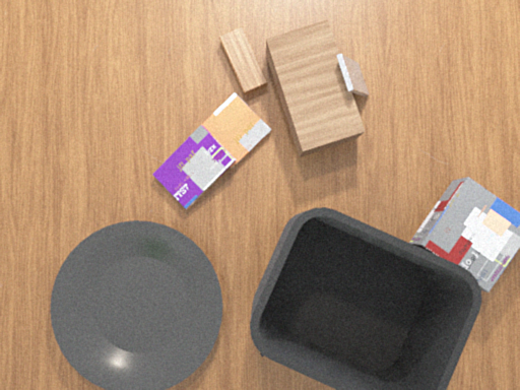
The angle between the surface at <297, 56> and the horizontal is 0 deg.
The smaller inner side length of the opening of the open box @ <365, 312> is 13.7 cm.
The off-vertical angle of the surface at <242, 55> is 90 deg.
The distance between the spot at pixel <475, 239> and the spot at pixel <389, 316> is 13.6 cm.
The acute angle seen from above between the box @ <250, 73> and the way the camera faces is 20 deg.
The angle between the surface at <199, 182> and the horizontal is 9 deg.
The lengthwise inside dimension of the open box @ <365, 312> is 17.8 cm.
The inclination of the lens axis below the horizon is 87 deg.
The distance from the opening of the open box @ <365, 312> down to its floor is 14.3 cm.
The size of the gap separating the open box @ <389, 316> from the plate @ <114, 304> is 3.5 cm.
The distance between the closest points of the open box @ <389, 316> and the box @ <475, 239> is 0.8 cm.
